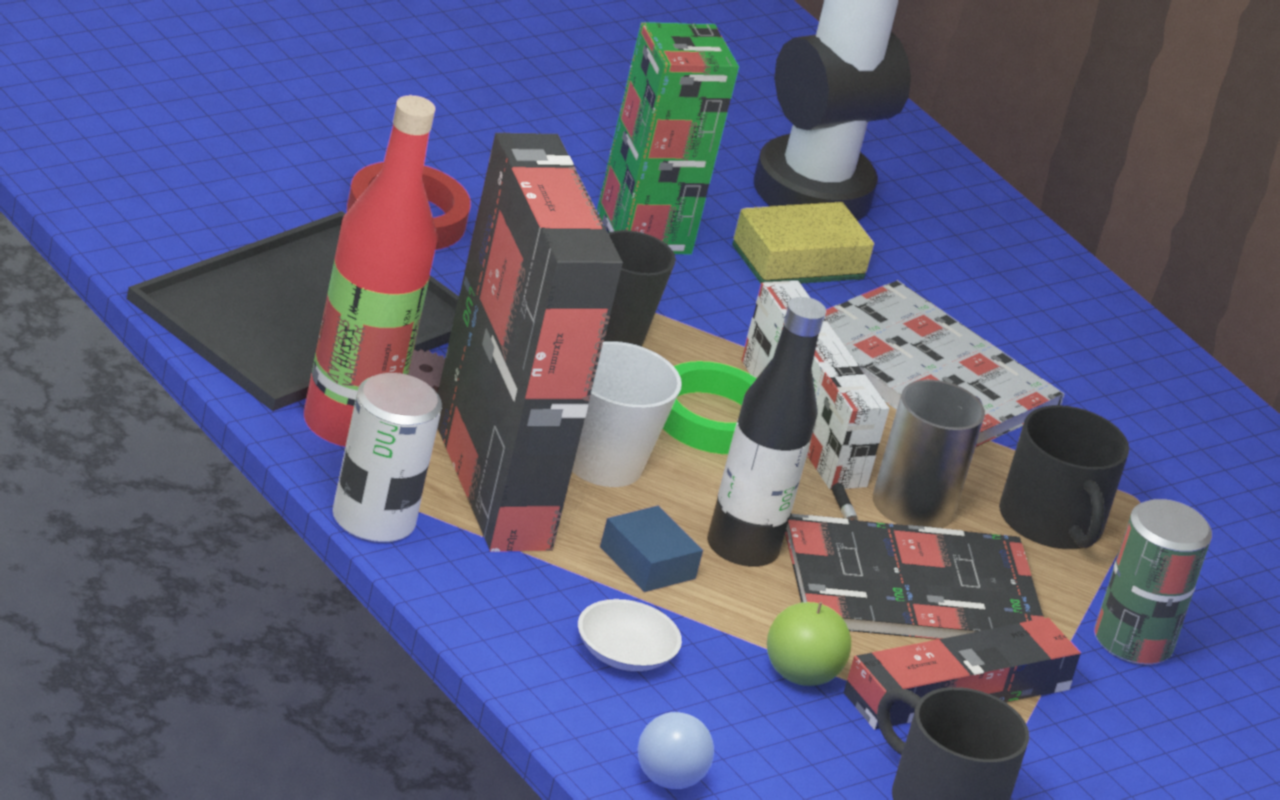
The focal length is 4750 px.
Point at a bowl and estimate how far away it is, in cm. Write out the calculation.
Location: (629, 634)
Endpoints: (581, 635), (680, 635)
Size in pixels = 680 - 581 = 99 px
Physical size ~ 7.7 cm
Distance from the camera = focal length * physical size / size in pixels = 4750 * 7.7 / 99 = 369.4 cm
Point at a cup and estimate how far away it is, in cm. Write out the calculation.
Location: (624, 414)
Endpoints: (612, 486), (645, 349)
Size in pixels = sqrt((645 - 612)**2 + (486 - 349)**2) = 141 px
Physical size ~ 11.6 cm
Distance from the camera = focal length * physical size / size in pixels = 4750 * 11.6 / 141 = 390.8 cm
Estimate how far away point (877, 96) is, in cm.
419.8
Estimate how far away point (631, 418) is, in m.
3.794
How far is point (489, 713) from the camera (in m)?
3.578
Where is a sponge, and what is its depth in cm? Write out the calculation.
Location: (802, 243)
Endpoints: (734, 248), (870, 239)
Size in pixels = sqrt((870 - 734)**2 + (248 - 239)**2) = 136 px
Physical size ~ 11.9 cm
Distance from the camera = focal length * physical size / size in pixels = 4750 * 11.9 / 136 = 415.6 cm
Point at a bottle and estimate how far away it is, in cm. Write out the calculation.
Location: (769, 446)
Endpoints: (737, 421), (810, 441)
Size in pixels = sqrt((810 - 737)**2 + (441 - 421)**2) = 76 px
Physical size ~ 6.0 cm
Distance from the camera = focal length * physical size / size in pixels = 4750 * 6.0 / 76 = 375.0 cm
